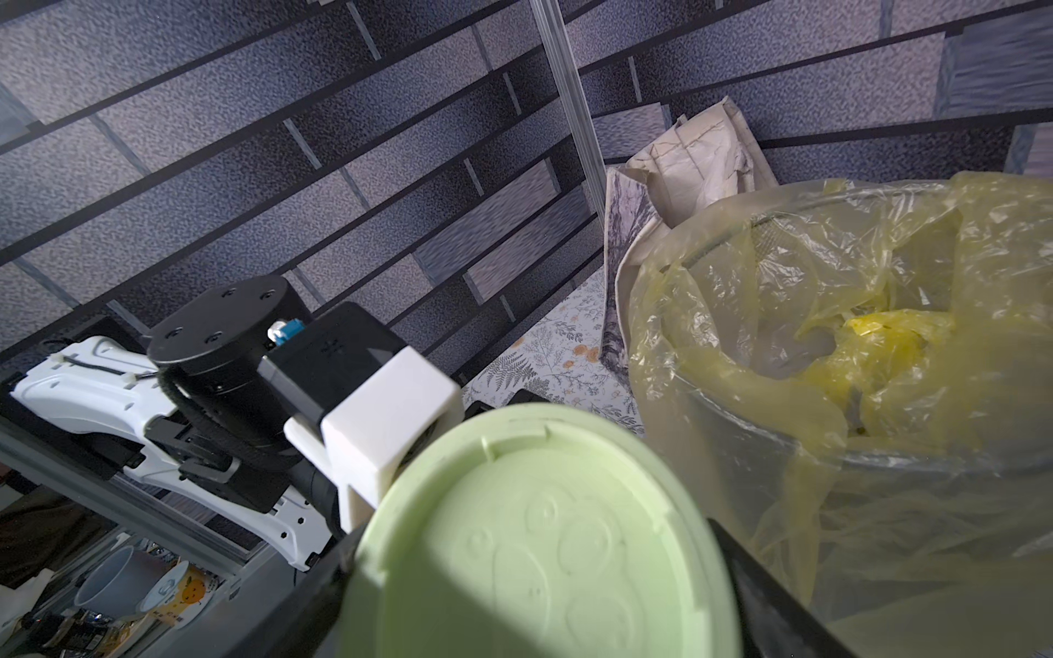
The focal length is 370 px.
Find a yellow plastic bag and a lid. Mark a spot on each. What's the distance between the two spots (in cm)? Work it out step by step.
Yellow plastic bag: at (842, 311), depth ≈ 28.4 cm
Lid: at (539, 544), depth ≈ 8.4 cm
Gap across the image ≈ 24.6 cm
Depth gap = 28.4 - 8.4 = 20.0 cm
Straight-line distance = √(gap across the image² + depth gap²) = √(24.6² + 20.0²) = 31.7 cm
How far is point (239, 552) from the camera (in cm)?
66.3
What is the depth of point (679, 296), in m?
0.284
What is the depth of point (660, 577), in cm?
7.7
